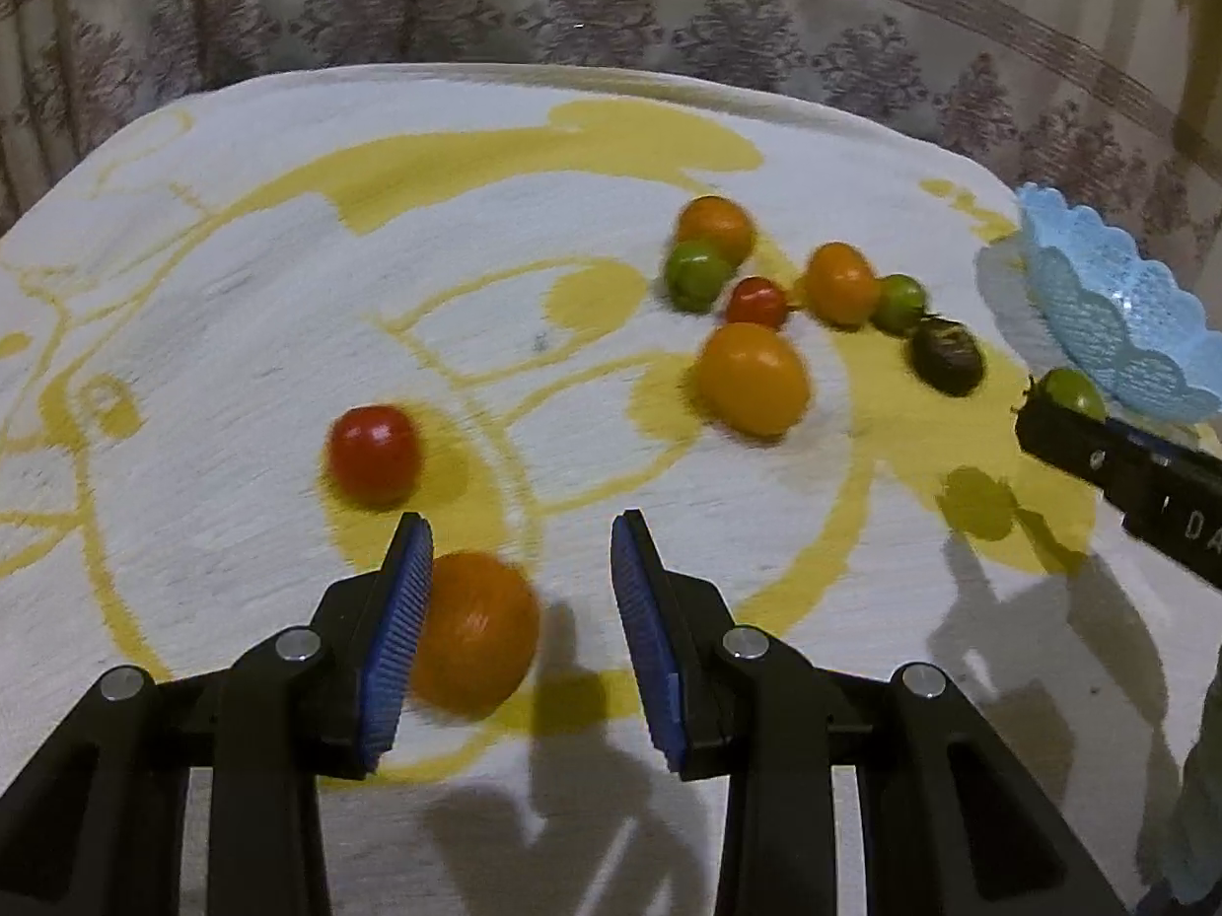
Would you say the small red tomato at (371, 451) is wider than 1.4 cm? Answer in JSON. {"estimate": true}
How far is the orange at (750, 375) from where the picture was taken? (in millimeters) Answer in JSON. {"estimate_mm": 192}
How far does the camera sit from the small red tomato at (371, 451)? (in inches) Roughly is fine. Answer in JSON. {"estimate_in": 6}
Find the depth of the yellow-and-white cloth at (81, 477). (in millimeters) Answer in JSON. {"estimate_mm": 163}
